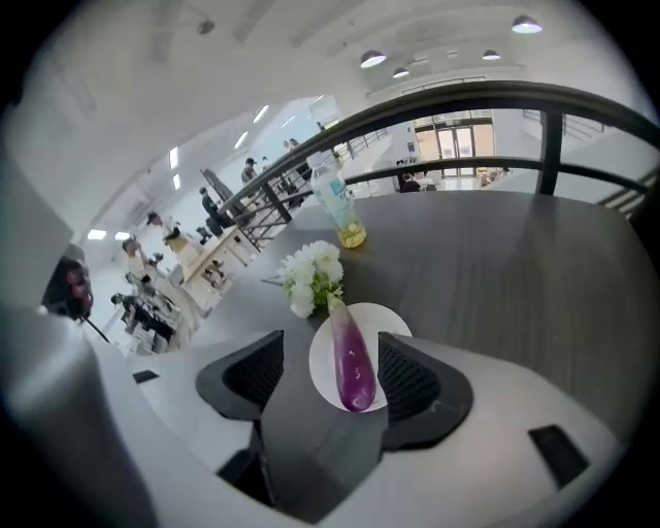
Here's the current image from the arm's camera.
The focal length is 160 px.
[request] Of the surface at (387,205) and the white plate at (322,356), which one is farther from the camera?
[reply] The surface at (387,205).
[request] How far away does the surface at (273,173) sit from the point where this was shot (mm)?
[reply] 820 millimeters.
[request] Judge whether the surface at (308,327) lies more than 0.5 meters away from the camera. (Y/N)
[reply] N.
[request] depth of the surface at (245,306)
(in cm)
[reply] 41.0 centimeters.
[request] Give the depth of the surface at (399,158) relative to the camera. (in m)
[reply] 5.692 meters.
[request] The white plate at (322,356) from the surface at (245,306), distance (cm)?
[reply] 30.5 centimeters.
